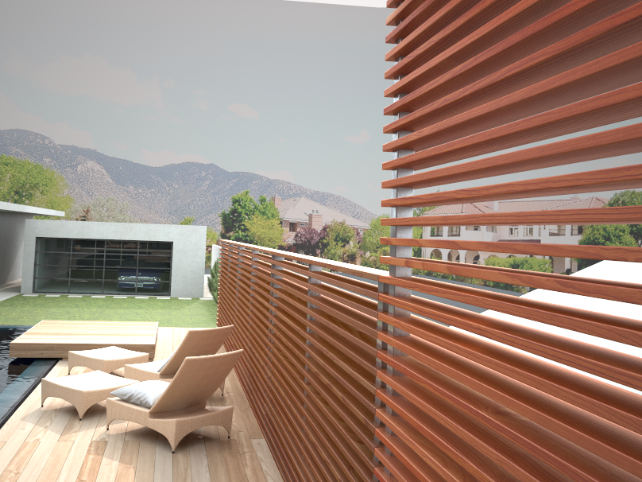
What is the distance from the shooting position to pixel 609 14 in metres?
1.72

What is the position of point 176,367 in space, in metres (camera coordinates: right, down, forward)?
(-1.64, 1.43, 8.09)

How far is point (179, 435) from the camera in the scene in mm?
6192

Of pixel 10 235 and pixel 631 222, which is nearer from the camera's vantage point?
pixel 631 222

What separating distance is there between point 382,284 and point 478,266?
38.8 inches

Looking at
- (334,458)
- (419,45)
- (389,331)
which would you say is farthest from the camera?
(334,458)

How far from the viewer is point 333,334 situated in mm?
4354

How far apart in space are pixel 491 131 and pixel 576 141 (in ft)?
1.54

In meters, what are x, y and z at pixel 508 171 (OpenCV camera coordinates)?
(0.60, -0.22, 2.26)

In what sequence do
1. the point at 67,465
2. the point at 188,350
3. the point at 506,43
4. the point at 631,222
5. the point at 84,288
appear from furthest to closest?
the point at 84,288, the point at 188,350, the point at 67,465, the point at 506,43, the point at 631,222

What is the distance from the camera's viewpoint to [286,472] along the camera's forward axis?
5510mm

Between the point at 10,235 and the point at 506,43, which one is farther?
the point at 10,235

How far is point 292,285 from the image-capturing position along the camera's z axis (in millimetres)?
5863

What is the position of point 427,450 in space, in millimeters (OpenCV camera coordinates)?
(386, 762, 2674)

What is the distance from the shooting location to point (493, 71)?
234cm

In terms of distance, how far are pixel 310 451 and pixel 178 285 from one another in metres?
23.3

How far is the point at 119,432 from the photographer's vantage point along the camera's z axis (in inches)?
264

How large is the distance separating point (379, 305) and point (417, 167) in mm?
700

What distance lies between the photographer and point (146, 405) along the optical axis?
6500 mm

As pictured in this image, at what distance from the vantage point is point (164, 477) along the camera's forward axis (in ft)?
18.3

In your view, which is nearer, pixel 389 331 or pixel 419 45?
pixel 419 45

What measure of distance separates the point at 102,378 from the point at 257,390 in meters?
1.74

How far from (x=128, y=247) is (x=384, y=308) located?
24.9 meters
